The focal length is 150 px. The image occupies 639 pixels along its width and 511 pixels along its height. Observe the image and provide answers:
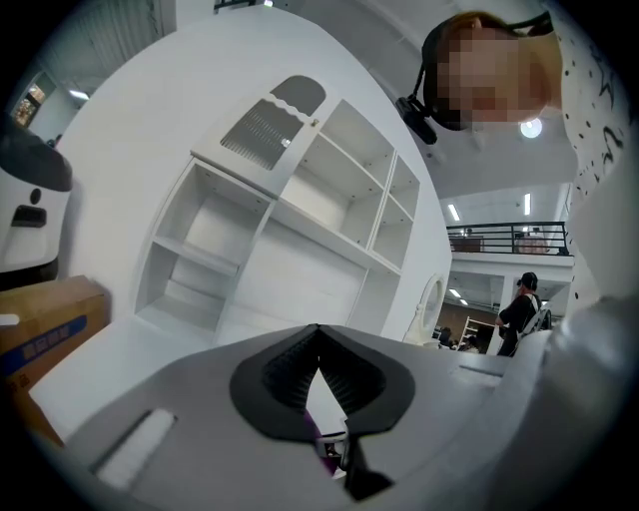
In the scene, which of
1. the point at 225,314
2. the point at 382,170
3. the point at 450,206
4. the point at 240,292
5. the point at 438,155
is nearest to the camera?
the point at 225,314

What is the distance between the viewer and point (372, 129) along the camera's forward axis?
0.63 meters

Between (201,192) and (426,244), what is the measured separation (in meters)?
1.78

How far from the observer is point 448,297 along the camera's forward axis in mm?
5419

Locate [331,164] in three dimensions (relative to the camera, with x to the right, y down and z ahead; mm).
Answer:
(58, -395, 614)

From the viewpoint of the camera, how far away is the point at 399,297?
44.09 inches

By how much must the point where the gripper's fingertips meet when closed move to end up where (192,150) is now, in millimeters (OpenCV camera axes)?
(-354, -334, 181)

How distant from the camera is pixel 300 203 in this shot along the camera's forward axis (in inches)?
27.88

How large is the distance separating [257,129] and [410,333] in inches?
73.32

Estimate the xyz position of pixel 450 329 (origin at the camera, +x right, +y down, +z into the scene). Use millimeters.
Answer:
(6233, 3661, 5314)

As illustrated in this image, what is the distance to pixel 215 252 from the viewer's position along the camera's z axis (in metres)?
0.55

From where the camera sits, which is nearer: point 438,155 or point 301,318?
point 301,318

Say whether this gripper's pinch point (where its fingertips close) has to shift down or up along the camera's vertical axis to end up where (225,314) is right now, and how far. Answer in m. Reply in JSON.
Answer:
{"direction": "down", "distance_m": 0.124}

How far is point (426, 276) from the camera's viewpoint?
1390mm

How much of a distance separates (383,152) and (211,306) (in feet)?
3.84

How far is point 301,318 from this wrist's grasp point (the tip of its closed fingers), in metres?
0.71

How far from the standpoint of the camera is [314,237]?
0.69 m

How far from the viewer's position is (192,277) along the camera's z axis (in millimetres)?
505

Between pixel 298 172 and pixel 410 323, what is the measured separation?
1.63m

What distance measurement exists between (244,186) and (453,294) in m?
7.91

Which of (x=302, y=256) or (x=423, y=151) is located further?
(x=423, y=151)

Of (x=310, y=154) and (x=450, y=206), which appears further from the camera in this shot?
(x=450, y=206)

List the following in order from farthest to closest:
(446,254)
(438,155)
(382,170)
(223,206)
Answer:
(438,155) → (446,254) → (382,170) → (223,206)

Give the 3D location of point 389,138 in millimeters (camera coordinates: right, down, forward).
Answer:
(606, -979, 1035)

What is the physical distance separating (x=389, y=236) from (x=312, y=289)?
56.7 centimetres

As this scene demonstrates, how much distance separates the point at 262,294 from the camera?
0.66 m

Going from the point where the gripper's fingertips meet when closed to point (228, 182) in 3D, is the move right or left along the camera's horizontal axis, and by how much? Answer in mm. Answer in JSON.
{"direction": "left", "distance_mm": 272}
